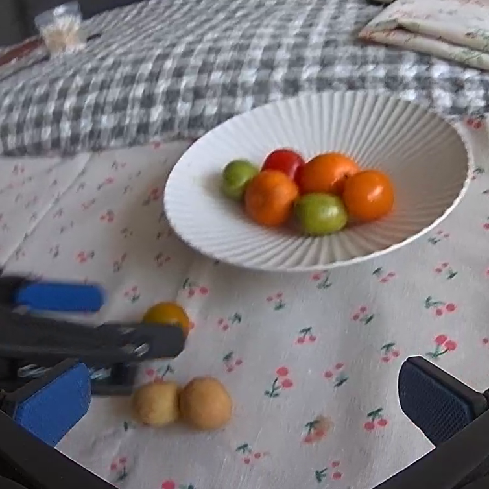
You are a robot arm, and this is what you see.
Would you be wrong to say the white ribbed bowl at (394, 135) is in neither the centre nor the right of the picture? yes
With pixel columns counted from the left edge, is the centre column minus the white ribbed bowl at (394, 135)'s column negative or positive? negative
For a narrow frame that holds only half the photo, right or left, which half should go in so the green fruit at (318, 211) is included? right
